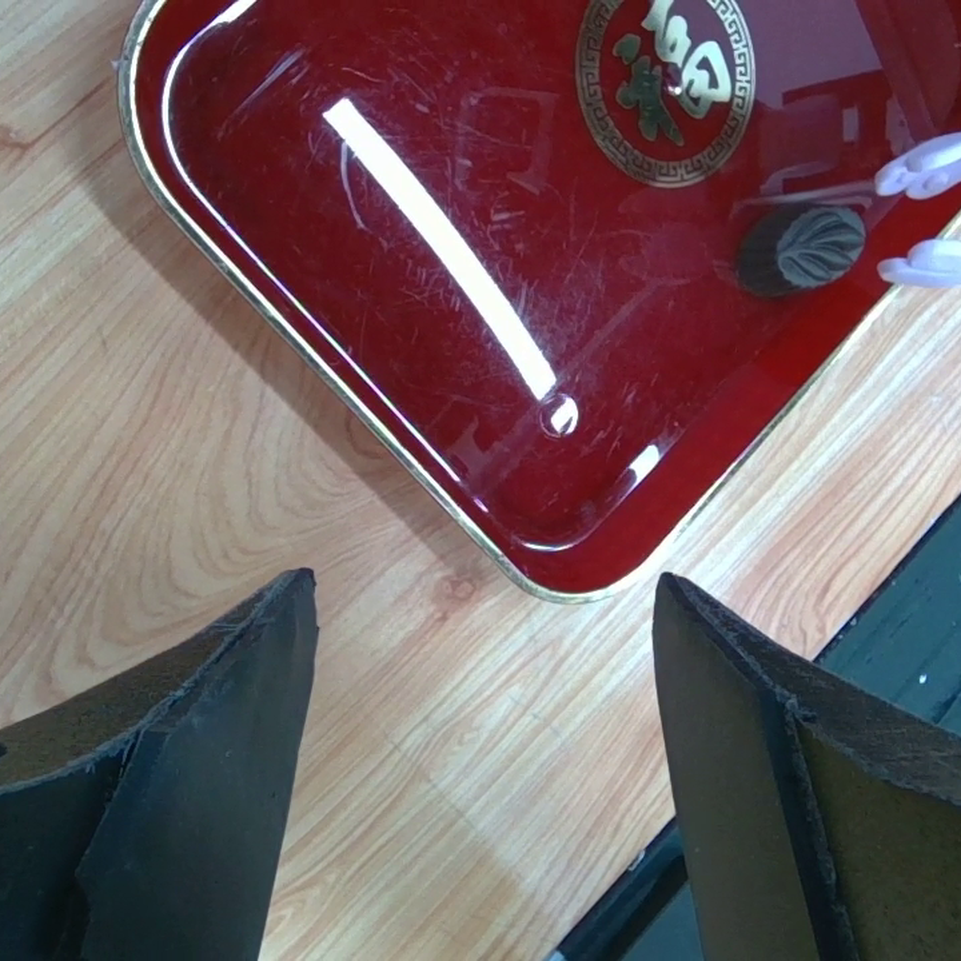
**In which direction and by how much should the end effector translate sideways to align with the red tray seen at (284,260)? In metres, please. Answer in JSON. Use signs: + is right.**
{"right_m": -0.045}

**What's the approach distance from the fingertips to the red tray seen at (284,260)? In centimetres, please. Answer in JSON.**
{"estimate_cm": 7.9}

